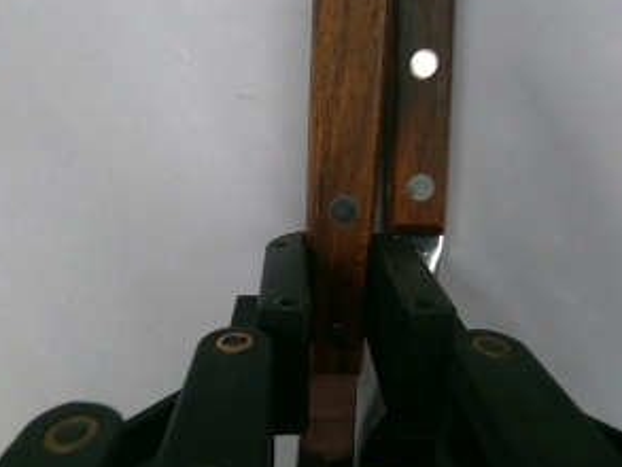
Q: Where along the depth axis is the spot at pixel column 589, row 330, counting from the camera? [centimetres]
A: It's 11.5 centimetres away.
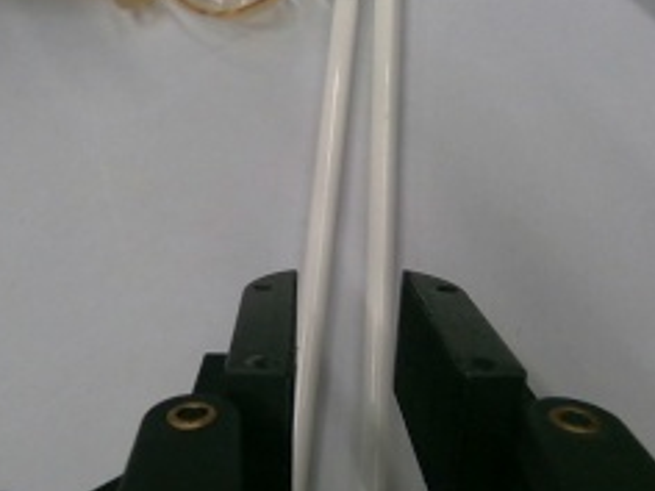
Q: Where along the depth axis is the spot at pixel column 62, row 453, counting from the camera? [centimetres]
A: It's 13.2 centimetres away.
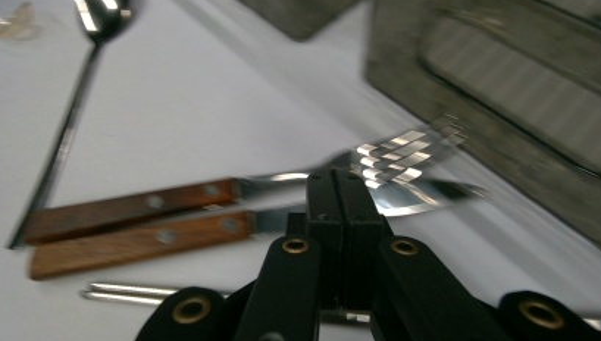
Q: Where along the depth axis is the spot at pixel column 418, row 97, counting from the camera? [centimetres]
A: It's 15.6 centimetres away.
